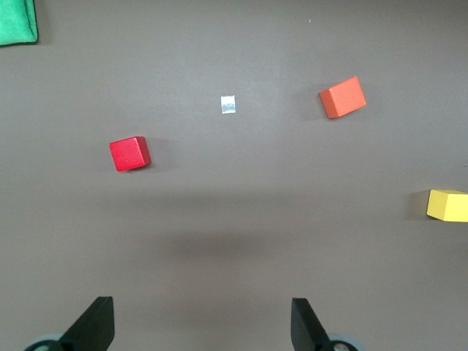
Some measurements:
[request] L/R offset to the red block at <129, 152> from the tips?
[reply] 14.3 cm to the left
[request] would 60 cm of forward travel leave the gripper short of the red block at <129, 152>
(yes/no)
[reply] No
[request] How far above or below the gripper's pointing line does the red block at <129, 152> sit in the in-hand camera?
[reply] 9.5 cm up
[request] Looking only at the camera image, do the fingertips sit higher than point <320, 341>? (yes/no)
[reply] Yes
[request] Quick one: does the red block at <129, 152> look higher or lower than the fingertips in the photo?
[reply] Higher
